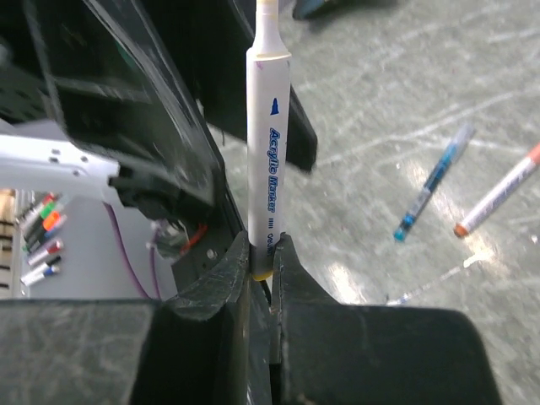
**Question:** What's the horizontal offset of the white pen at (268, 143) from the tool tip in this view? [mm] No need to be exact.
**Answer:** Around 3 mm to the right.

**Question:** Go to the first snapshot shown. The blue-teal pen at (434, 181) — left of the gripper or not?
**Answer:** No.

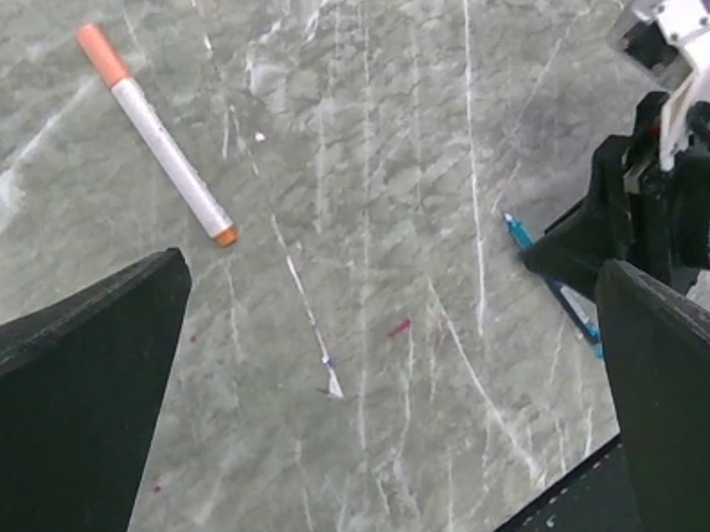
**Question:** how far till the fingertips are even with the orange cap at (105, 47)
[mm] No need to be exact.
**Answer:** 182 mm from the fingertips.

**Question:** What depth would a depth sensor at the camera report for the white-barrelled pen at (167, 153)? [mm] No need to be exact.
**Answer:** I'd estimate 340 mm.

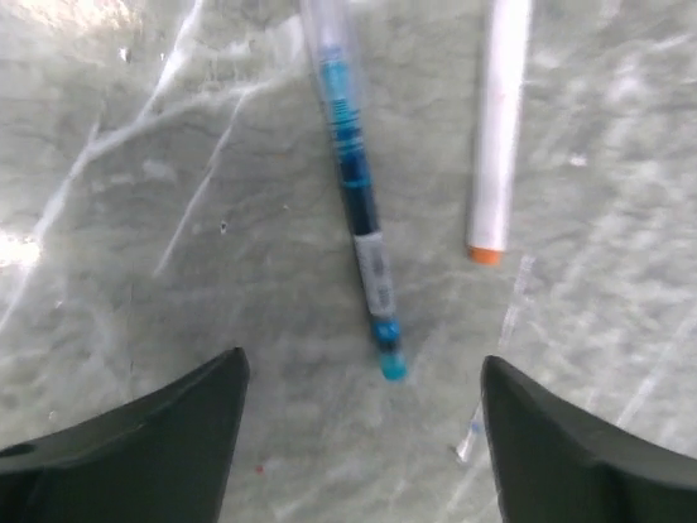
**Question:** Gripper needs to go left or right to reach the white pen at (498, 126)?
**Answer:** My answer: right.

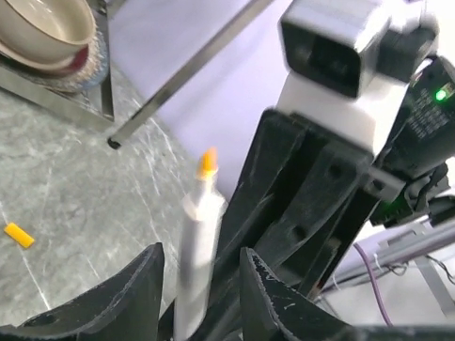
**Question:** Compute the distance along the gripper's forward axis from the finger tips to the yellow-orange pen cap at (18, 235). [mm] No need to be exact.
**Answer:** 143 mm ahead.

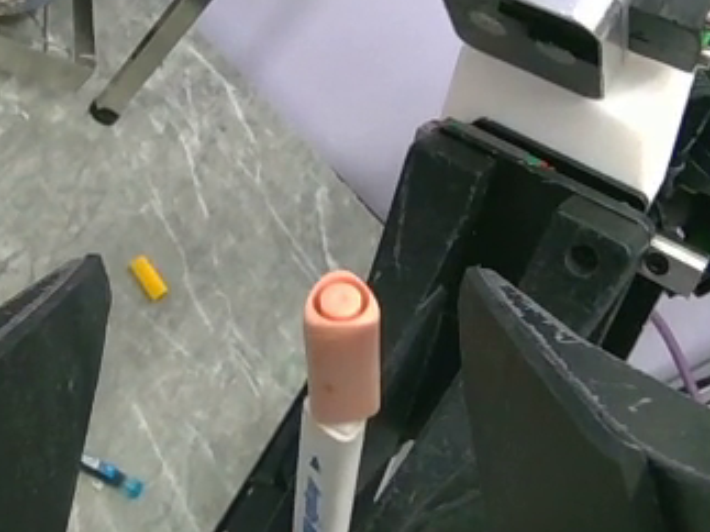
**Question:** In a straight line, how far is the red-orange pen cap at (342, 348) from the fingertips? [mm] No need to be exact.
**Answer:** About 15 mm from the red-orange pen cap at (342, 348).

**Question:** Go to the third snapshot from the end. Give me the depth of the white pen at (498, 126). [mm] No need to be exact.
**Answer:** 172 mm, roughly.

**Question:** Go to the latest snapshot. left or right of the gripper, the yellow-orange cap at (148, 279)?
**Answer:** Going by the photo, left.

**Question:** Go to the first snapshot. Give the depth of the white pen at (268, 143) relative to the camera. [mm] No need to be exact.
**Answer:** It's about 102 mm away.

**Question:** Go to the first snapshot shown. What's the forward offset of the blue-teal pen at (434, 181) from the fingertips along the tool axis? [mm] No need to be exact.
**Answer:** Around 154 mm to go.

